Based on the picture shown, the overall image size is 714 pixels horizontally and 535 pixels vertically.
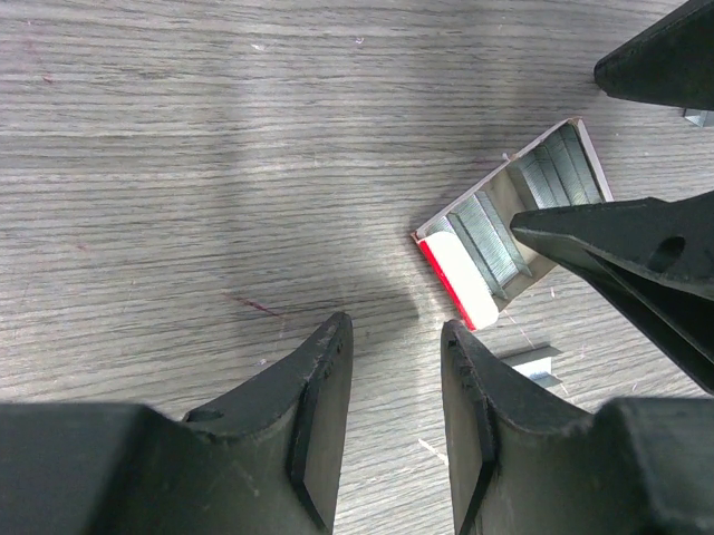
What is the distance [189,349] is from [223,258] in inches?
1.08

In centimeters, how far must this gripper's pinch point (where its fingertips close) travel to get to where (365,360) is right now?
1.6

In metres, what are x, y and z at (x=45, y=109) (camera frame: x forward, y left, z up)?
(0.119, 0.072, 0.037)

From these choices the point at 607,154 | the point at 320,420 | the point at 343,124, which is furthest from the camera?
the point at 607,154

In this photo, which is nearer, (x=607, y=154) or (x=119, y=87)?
(x=119, y=87)

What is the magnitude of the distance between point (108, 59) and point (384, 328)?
10.4 centimetres

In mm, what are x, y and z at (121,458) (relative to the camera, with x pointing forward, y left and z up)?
(35, 16, -13)

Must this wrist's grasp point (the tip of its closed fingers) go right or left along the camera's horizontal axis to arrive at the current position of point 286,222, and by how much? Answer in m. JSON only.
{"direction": "left", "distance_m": 0.031}

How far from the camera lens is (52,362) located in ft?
0.421

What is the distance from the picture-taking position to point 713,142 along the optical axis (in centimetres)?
19.1

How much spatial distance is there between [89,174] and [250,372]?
6.7 centimetres

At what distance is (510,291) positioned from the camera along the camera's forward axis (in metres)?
0.164

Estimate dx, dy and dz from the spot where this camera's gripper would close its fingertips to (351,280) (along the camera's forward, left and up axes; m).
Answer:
(0.001, 0.012, 0.015)

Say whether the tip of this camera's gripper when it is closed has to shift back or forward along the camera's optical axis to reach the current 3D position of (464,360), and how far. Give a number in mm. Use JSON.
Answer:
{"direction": "back", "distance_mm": 47}

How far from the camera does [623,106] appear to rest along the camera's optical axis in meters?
0.172

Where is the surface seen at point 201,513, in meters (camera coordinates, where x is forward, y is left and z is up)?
(0.048, 0.015, -0.024)

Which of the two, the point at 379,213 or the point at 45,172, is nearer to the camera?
the point at 45,172

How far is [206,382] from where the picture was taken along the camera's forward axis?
0.464ft

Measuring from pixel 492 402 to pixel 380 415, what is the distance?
89mm

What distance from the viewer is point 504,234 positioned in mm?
161

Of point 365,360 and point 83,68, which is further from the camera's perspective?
point 365,360

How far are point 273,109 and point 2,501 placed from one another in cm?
11.7

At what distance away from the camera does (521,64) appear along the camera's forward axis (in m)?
0.155

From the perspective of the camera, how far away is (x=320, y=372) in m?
0.098

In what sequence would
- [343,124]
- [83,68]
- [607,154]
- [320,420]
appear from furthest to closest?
[607,154], [343,124], [83,68], [320,420]

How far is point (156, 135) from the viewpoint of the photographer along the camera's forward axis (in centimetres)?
12.7

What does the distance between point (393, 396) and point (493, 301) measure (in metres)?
0.047
